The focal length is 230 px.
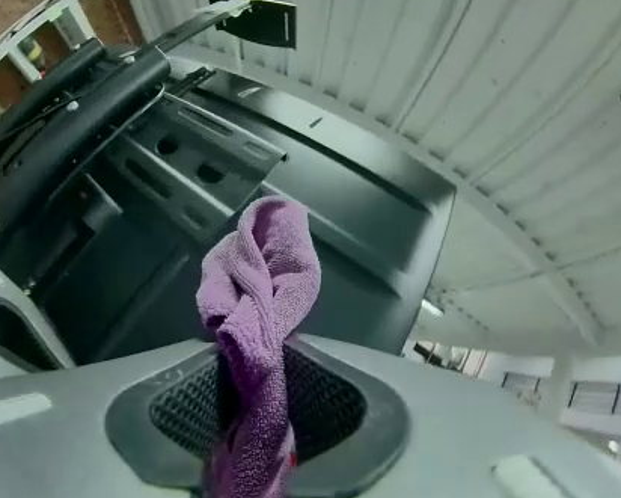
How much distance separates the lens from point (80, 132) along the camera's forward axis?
151 millimetres

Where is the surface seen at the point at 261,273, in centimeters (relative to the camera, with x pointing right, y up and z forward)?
(-2.3, -1.2, 10.8)

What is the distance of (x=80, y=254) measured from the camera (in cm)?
20.4

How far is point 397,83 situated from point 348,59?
0.37 meters

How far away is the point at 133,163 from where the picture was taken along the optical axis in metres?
0.18

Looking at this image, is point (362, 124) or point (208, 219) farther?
point (362, 124)

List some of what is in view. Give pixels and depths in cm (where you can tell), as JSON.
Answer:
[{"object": "screen", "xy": [231, 189], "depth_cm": 19.4}, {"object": "cloth", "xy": [253, 323]}]

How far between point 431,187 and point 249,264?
36.0cm

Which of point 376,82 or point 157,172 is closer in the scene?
point 157,172

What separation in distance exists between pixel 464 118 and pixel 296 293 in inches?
68.79

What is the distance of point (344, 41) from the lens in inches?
45.59

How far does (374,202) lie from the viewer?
313 mm

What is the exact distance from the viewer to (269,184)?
0.29m

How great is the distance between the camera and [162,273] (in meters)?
0.23

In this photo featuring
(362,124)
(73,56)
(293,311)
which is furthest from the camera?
(362,124)

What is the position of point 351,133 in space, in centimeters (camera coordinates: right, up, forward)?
(7.6, 19.2, 35.8)

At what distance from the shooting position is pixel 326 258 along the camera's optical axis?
273 mm

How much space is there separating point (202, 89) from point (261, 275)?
1.291 feet
